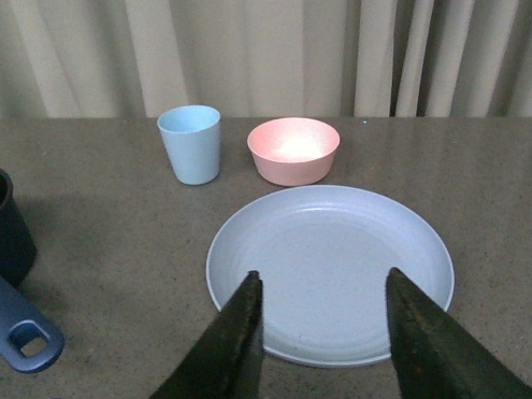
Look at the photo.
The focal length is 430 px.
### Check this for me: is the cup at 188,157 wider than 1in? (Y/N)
Y

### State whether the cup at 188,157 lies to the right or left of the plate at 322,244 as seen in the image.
left

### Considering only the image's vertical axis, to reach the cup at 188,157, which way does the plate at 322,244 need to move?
up

